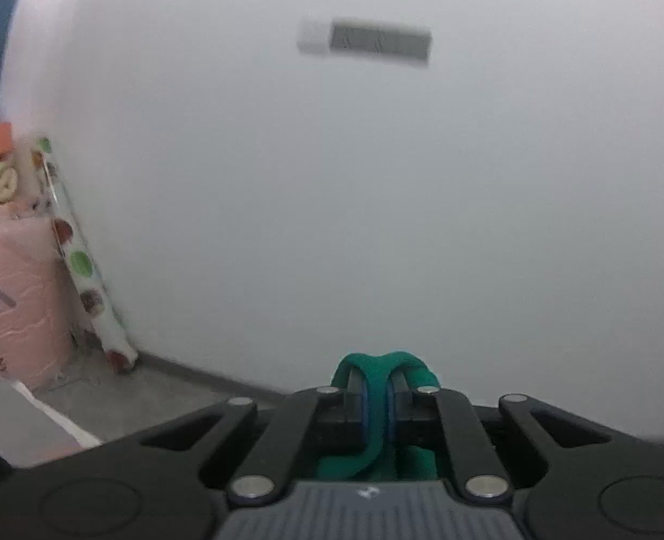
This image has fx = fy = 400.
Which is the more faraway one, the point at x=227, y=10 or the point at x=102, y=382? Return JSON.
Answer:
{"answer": "point at x=102, y=382"}
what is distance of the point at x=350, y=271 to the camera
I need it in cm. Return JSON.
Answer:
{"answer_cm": 113.4}
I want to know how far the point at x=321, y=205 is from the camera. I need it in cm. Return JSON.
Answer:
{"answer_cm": 108.7}
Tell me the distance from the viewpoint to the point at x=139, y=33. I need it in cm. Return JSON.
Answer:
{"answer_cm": 99.6}
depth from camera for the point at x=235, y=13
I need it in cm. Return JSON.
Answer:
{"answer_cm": 94.5}
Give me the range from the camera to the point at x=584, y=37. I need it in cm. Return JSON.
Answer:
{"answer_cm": 83.0}
